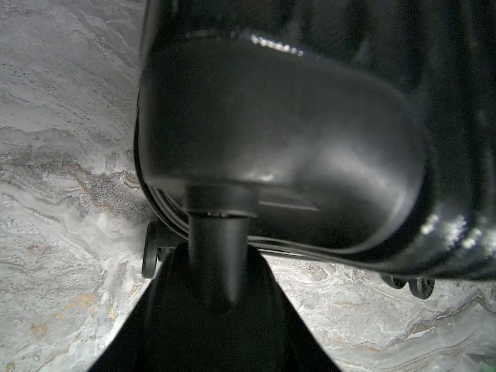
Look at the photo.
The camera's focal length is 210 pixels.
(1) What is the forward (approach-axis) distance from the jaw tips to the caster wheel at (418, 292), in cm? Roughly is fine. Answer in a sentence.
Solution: The remaining forward travel before the fingers are even with the caster wheel at (418, 292) is 14 centimetres.
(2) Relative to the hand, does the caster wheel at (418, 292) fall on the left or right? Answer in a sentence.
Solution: With the gripper as reference, the caster wheel at (418, 292) sits to the right.
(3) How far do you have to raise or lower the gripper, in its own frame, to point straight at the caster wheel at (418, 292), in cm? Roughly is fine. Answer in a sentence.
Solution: For the arm to point straight at the caster wheel at (418, 292), its up/down shift in the tool frame is 19 centimetres down.
